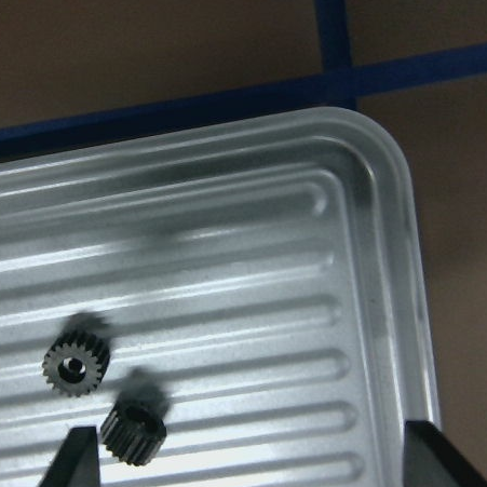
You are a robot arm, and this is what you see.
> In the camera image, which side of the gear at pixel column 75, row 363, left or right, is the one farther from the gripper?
Left.
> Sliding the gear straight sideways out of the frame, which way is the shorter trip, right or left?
Left.
